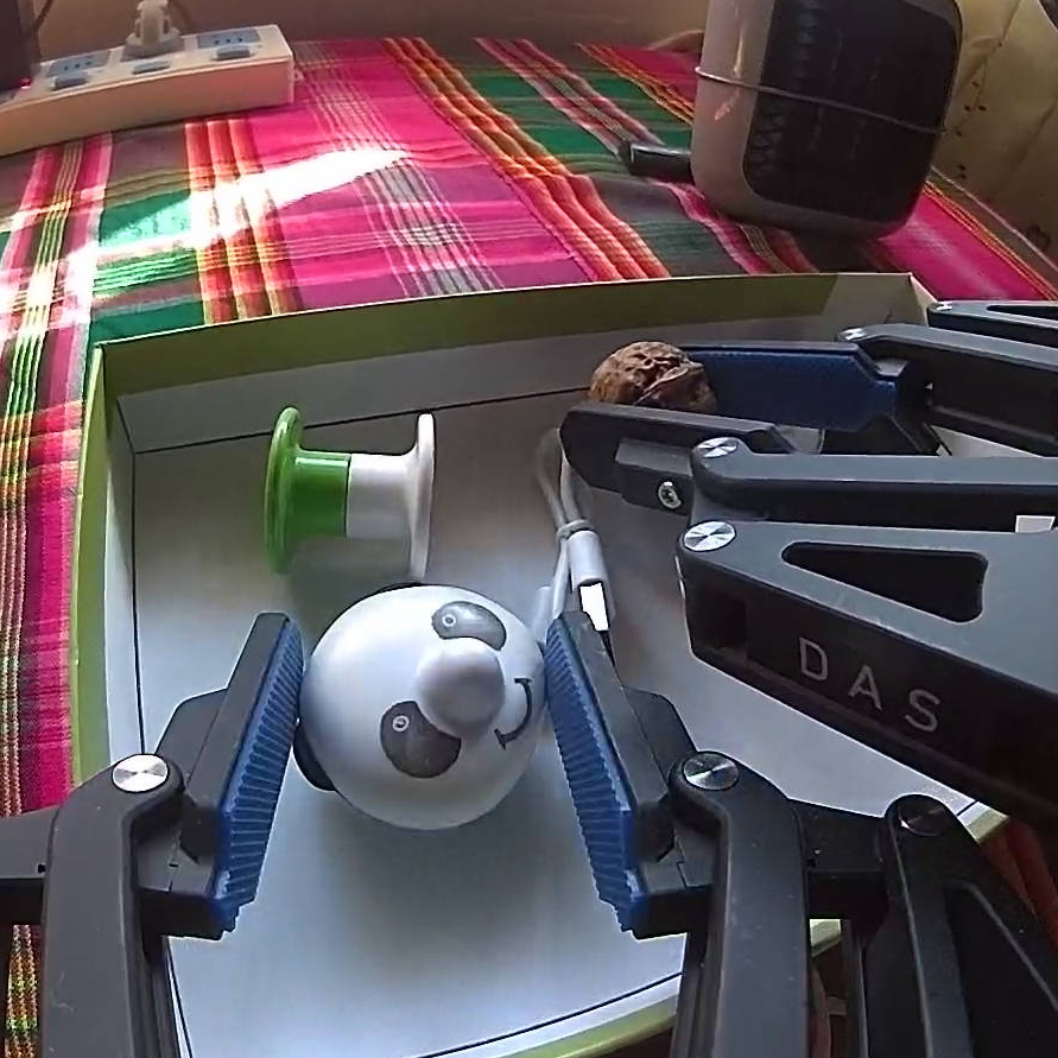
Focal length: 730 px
depth from camera for the white panda toy
Round it.
11 centimeters.
From this photo, how wide is the white panda toy? Round it.
About 4 centimeters, judging by the image.
